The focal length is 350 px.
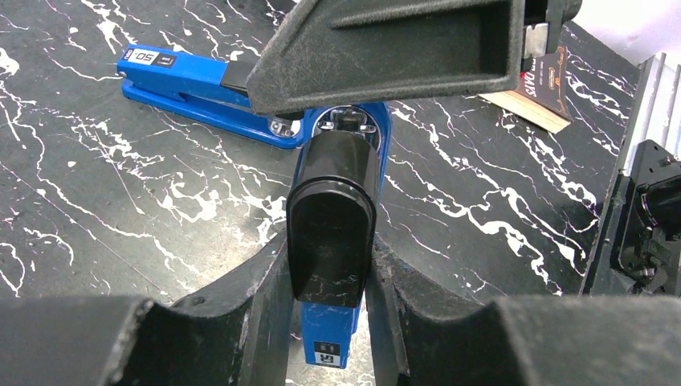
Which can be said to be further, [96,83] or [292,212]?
[96,83]

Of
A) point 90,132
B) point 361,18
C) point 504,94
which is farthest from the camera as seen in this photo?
point 504,94

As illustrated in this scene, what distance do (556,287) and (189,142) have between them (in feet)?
1.16

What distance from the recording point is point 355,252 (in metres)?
0.12

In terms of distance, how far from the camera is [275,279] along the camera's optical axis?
0.10 metres

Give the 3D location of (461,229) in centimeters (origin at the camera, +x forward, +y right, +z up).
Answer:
(32.0, 11.7, -3.1)

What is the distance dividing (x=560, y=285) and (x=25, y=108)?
1.568 ft

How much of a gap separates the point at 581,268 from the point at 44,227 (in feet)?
1.50

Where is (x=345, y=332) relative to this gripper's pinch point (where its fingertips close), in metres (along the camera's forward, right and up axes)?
(0.000, 0.007, -0.041)

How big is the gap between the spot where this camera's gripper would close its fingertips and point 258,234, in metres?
0.13

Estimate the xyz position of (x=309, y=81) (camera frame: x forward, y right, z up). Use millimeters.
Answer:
(108, -8, 36)

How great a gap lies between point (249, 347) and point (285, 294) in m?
0.05

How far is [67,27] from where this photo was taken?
11.44 inches

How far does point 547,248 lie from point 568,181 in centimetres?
9.4

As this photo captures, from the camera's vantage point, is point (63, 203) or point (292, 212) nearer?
point (292, 212)

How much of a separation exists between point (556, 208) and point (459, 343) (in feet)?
1.25

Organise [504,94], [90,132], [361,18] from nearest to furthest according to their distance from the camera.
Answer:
1. [361,18]
2. [90,132]
3. [504,94]

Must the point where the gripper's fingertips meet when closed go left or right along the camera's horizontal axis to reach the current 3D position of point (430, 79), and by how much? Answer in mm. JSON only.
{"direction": "right", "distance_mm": 32}

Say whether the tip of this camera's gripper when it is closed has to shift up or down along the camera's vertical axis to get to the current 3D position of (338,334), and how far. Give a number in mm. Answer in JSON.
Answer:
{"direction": "down", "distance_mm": 42}

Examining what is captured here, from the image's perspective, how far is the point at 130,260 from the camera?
0.24m

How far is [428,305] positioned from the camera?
0.07m

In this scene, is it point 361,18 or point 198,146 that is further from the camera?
point 198,146

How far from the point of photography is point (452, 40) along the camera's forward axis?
10.2cm

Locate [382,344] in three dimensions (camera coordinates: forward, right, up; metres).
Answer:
(0.097, 0.014, -0.041)

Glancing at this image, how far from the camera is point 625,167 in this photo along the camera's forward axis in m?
0.41

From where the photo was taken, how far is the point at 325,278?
0.12m

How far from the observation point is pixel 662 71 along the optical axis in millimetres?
512
